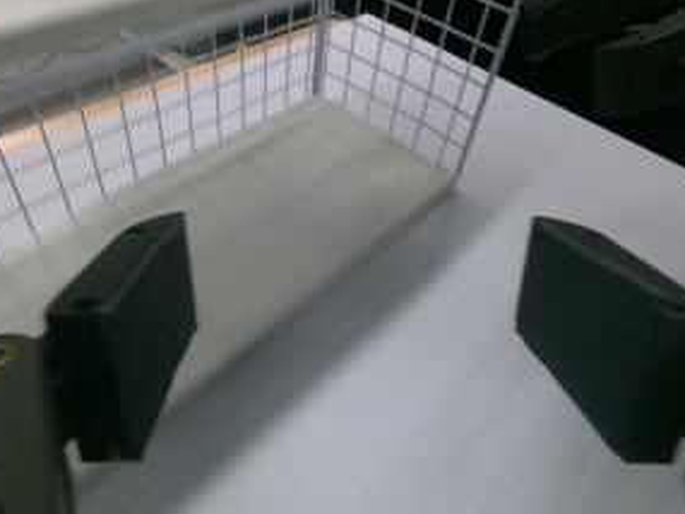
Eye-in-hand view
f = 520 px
1. From this vantage point, how far off is the spot at <198, 459>?
A. 10.0 in B. 5.1 in
A.
2. Depth of the spot at <246, 426> from the viewer?
A. 10.6 in B. 16.0 in C. 7.0 in D. 4.7 in
A.
3. The spot at <388, 123> is less than 46 in from camera, true?
A. Yes B. No
A.
4. Tell me how far into the scene the spot at <433, 327> sits, measured from the camera.
A. 20.4 in B. 13.0 in
B.
5. what is the distance from camera to the spot at <376, 277> minus the distance to the spot at <412, 404>
A. 4.9 in B. 2.4 in C. 1.2 in
B.
6. So how far away from us is the spot at <472, 452> in this picture?
A. 10.9 in B. 37.5 in C. 20.2 in
A.
7. Estimate the distance that separates the spot at <388, 123> and the spot at <412, 404>.
A. 10.9 in B. 19.4 in
A.
